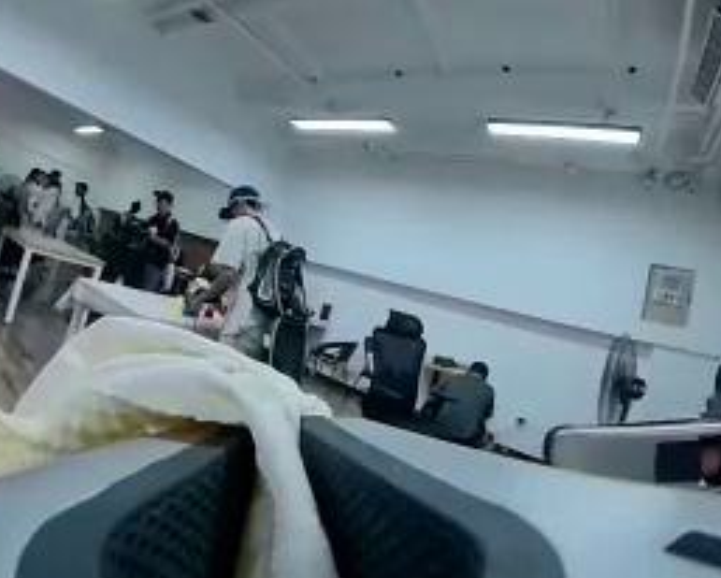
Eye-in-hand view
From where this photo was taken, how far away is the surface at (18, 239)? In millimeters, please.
3666 millimeters
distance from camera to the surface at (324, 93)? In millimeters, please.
5605 millimeters
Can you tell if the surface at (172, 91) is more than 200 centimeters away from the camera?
yes
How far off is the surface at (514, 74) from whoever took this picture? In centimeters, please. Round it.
423 centimeters
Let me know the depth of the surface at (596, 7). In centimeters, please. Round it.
300 centimeters
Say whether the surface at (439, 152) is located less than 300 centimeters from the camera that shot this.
no
